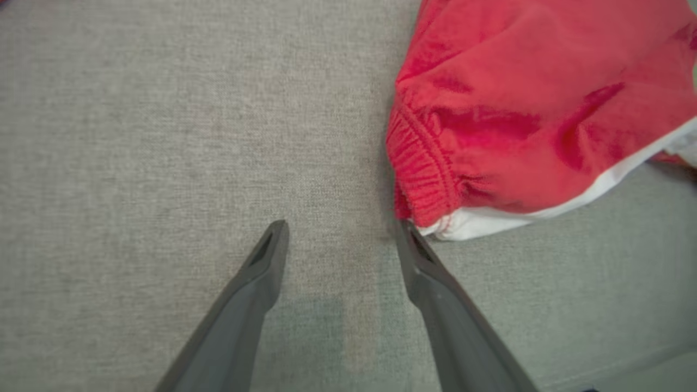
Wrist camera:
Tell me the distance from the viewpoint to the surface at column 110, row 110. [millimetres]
Looks like 110 millimetres.
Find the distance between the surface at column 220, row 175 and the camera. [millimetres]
Somewhere near 111 millimetres.
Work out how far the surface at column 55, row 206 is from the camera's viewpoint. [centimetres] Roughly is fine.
Around 10 centimetres.
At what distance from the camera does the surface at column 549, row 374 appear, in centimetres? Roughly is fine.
Approximately 13 centimetres.
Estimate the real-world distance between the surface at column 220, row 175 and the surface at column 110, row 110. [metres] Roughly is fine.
Somewhere around 0.05 metres.
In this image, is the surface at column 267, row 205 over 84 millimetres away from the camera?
Yes.
